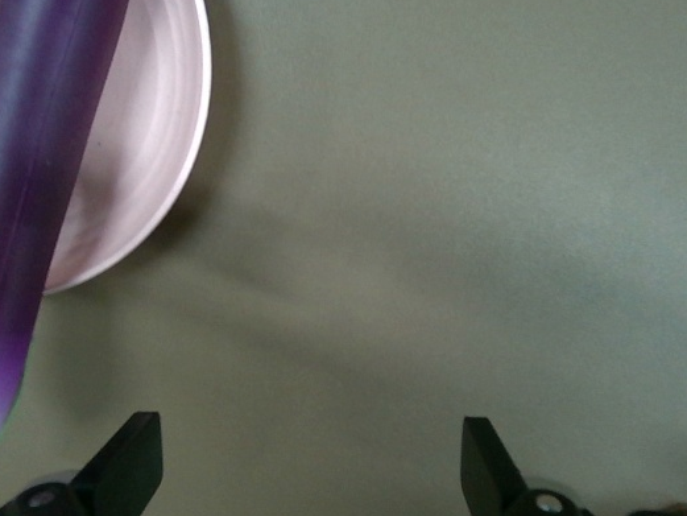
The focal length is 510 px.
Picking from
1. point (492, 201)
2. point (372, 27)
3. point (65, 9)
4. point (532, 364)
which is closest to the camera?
point (65, 9)

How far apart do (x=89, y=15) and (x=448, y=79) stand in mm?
144

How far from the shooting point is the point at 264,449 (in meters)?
0.27

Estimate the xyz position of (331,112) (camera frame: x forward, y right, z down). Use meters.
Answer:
(0.226, -0.005, -0.064)

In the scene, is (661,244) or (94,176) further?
(661,244)

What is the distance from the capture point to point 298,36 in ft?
0.71

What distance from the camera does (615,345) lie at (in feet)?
0.86

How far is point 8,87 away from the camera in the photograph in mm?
172

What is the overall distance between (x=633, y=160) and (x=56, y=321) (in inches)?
11.25

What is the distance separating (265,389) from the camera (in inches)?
10.28

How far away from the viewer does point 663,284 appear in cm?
25.5

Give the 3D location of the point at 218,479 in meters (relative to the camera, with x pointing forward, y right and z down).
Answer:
(0.274, -0.067, 0.119)

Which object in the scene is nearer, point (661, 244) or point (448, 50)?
point (448, 50)

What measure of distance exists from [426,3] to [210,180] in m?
0.12

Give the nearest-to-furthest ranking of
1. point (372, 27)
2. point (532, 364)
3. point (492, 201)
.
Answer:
1. point (372, 27)
2. point (492, 201)
3. point (532, 364)

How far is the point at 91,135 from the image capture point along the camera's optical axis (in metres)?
0.22

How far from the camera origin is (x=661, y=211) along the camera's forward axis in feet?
0.80

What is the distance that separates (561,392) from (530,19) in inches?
7.28

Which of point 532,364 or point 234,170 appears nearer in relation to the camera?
point 234,170

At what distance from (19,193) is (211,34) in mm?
99

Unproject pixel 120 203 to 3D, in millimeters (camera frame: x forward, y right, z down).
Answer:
(221, -97, -24)

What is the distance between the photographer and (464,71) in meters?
0.22

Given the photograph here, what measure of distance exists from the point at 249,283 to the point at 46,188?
9.5 cm
